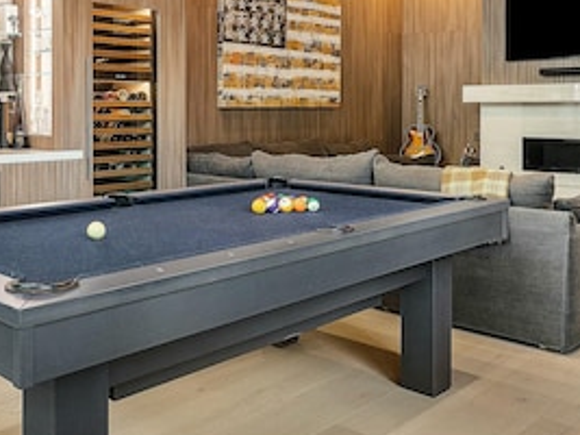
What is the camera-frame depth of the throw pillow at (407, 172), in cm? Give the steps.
Edge pixels: (373, 170), (440, 177)
Actual size across the view ≈ 37.5 cm
Size in pixels = √((440 - 373)² + (177 - 170)²) = 67 px
Focal length ≈ 700 px
Distance = focal length × actual size / size in pixels = 700 × 37.5 / 67 = 391.8 cm
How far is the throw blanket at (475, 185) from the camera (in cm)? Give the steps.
Edge pixels: (440, 179), (510, 185)
Actual size across the view ≈ 36.4 cm
Size in pixels = √((510 - 440)² + (185 - 179)²) = 70 px
Distance = focal length × actual size / size in pixels = 700 × 36.4 / 70 = 364.0 cm
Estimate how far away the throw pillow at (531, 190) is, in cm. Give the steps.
Edge pixels: (509, 189), (555, 189)
Actual size across the view ≈ 23.9 cm
Size in pixels = 555 - 509 = 46 px
Distance = focal length × actual size / size in pixels = 700 × 23.9 / 46 = 363.7 cm
